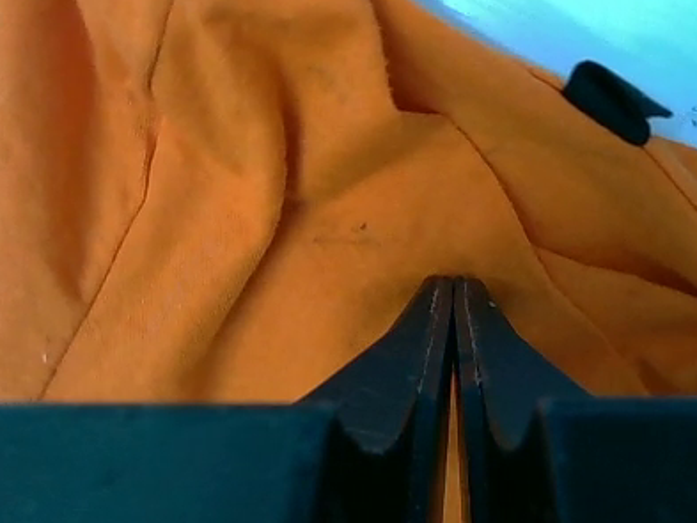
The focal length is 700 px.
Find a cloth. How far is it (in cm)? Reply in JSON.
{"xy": [245, 181], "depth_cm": 13.2}
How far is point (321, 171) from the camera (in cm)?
13.3
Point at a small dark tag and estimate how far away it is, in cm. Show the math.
Location: (607, 100)
Edge pixels: (570, 72), (651, 129)
Apparent size = sqrt((651 - 570)^2 + (129 - 72)^2) = 99 px
True size: about 1.9 cm
Depth = focal length * true size / apparent size = 700 * 1.9 / 99 = 13.4 cm
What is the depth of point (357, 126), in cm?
12.9
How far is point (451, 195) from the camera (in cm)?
13.4
